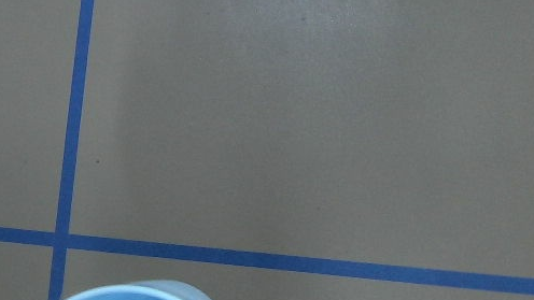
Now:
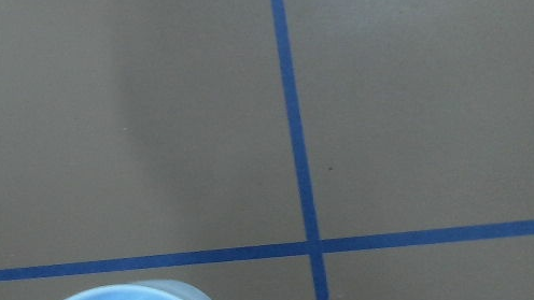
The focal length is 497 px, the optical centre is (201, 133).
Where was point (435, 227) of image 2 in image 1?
[181, 244]
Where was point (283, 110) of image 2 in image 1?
[67, 91]
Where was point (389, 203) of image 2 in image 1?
[144, 211]
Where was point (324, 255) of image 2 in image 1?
[68, 250]
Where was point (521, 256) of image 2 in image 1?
[253, 290]
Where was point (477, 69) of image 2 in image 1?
[260, 94]
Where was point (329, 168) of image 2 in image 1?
[96, 162]
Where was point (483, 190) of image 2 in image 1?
[235, 217]
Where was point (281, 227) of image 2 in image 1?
[34, 213]
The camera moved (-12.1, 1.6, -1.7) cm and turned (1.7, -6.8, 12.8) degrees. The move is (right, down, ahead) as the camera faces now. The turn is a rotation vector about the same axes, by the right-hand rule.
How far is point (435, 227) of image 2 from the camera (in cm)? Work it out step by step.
Same point in image 1: (181, 244)
Lens distortion: small
Without the rotation = (181, 244) rotated by (-1.7, 6.8, -12.8) degrees = (267, 255)
Parallax in x = 267 − 435 = -168 px
Pixels from centre = 267 − 201 = 66 px
Depth = (focal length × move right − pixels from centre × move ahead) ÷ parallax = (497 × (-12.1) − 66 × (-1.7)) ÷ (-168) = (-6013.7 − (-112.2)) ÷ (-168) = -5901.5 ÷ (-168) = 35.1 cm
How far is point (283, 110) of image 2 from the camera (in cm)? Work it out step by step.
Same point in image 1: (67, 91)
Lens distortion: small
Without the rotation = (67, 91) rotated by (-1.7, 6.8, -12.8) degrees = (124, 130)
Parallax in x = 124 − 283 = -159 px
Pixels from centre = 124 − 201 = -77 px
Depth = (focal length × move right − pixels from centre × move ahead) ÷ parallax = (497 × (-12.1) − (-77) × (-1.7)) ÷ (-159) = (-6013.7 − 130.9) ÷ (-159) = -6144.6 ÷ (-159) = 38.6 cm
